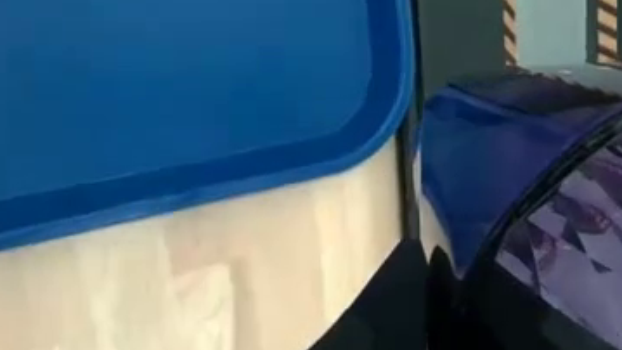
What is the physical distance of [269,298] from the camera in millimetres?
364

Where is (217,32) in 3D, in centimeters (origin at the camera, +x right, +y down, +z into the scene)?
(-5.1, -8.0, 31.8)

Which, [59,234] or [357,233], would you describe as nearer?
[59,234]

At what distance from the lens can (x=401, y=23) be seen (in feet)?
1.09

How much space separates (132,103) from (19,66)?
54 millimetres

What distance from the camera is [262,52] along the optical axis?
13.01 inches

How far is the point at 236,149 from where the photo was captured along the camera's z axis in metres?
0.34

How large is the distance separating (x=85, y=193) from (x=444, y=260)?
0.26 meters

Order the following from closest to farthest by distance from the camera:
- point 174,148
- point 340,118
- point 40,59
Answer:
1. point 40,59
2. point 174,148
3. point 340,118

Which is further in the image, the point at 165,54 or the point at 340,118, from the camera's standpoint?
the point at 340,118

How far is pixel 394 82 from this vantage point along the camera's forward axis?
34.3cm

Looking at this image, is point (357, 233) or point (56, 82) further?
point (357, 233)

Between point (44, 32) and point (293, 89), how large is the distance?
5.26 inches

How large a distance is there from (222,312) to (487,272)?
0.29m

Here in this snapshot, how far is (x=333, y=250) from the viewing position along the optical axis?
37.4 centimetres

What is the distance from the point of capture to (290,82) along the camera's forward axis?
1.118ft

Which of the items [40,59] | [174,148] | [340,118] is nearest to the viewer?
[40,59]

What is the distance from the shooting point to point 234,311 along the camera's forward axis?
0.36 m

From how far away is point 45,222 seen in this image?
0.29 meters

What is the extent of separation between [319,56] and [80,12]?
132mm

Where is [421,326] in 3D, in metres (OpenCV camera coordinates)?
(0.014, 0.019, 0.070)

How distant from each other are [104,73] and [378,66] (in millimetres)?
158

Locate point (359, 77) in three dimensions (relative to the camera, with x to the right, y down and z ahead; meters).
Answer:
(0.032, -0.062, 0.356)
